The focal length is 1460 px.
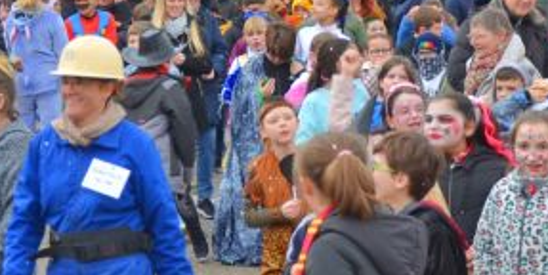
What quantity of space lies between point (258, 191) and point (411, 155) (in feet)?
6.19

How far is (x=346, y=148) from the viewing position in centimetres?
525

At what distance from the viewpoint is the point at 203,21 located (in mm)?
12410

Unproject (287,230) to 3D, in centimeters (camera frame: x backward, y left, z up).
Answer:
(-731, -7, -46)

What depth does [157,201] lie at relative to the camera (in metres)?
5.72

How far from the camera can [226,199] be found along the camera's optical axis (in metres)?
10.3

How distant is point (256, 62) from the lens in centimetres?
1024

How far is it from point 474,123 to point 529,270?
0.92 meters

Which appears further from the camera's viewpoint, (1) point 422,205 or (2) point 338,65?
(2) point 338,65

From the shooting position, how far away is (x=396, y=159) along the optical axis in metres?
5.64

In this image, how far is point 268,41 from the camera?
10.0 metres

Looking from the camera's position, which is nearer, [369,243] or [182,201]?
[369,243]

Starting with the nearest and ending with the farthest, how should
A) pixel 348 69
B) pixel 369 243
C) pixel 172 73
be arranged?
1. pixel 369 243
2. pixel 348 69
3. pixel 172 73

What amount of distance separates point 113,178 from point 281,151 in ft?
6.50

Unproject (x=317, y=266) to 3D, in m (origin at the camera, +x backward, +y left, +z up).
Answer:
(-5.02, -0.15, -0.44)

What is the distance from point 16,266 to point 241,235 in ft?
15.5

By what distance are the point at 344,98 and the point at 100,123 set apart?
297cm

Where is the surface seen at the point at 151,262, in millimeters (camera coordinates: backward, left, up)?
(-5866, 489, -500)

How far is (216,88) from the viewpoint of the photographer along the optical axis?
1352 cm

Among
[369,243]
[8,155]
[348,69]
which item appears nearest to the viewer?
[369,243]

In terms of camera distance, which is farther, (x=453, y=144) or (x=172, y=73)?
(x=172, y=73)

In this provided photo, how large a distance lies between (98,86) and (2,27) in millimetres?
6729

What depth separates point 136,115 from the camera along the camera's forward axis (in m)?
9.27
